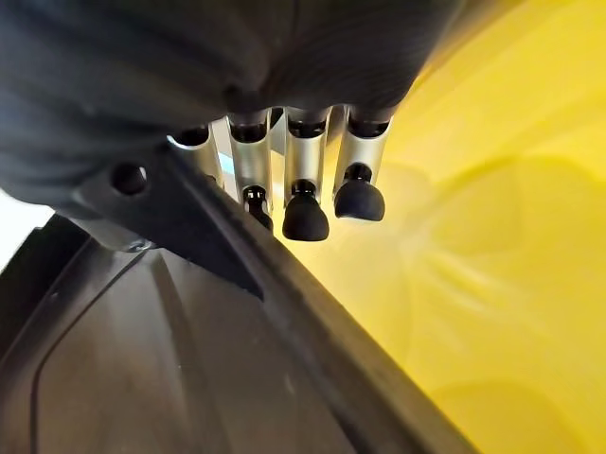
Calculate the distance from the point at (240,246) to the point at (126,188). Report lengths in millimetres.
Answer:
Estimated: 29 mm.
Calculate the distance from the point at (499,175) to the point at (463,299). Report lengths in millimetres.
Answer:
Estimated: 67 mm.
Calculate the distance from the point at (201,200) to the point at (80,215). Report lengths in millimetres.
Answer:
Estimated: 32 mm.
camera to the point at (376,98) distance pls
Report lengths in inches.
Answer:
About 2.9 in.
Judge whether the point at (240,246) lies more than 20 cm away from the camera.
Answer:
No.
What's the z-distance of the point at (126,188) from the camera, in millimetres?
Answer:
68 mm.
